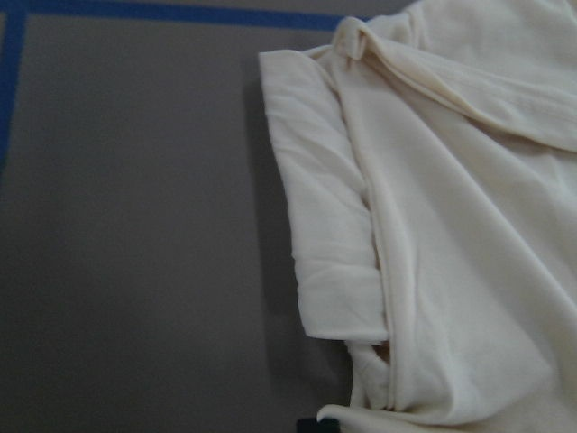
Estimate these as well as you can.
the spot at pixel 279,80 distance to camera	20.9 cm.
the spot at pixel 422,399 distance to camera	17.3 cm.
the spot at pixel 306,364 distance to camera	18.4 cm.
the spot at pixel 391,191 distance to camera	20.1 cm.
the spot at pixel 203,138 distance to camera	22.2 cm.
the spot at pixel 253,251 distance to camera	20.1 cm.
